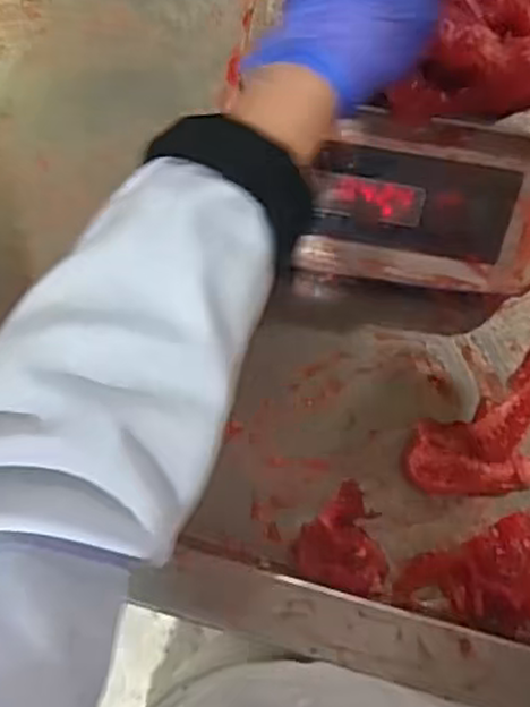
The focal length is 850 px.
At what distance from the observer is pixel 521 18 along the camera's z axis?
47.8cm

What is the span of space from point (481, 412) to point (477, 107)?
22.0 centimetres

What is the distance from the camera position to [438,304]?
616 mm

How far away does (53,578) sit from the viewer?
0.907ft

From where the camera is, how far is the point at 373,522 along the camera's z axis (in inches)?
22.76

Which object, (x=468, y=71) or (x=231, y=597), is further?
(x=231, y=597)

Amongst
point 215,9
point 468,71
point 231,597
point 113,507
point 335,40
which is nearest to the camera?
point 113,507

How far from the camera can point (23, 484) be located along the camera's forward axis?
0.289 m

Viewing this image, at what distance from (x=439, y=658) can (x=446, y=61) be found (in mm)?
350

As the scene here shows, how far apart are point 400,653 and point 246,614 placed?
9.5cm

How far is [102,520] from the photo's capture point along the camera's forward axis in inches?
11.83

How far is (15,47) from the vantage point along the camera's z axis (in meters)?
0.676

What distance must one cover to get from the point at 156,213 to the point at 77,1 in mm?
439

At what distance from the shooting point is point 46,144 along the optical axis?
2.151 feet

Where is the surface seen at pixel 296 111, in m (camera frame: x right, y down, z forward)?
(0.014, -0.109, 0.371)

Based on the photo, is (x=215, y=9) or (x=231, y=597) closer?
(x=231, y=597)

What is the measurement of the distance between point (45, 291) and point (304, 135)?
13.2cm

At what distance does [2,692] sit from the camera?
0.240m

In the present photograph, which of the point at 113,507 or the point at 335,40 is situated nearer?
the point at 113,507

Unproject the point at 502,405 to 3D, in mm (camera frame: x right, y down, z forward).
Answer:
(167, 35, 595)

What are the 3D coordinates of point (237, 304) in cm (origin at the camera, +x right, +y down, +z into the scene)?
(-1.1, -2.1, 34.9)

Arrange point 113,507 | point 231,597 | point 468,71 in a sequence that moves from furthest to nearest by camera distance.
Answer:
point 231,597 > point 468,71 > point 113,507

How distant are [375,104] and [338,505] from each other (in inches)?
10.38
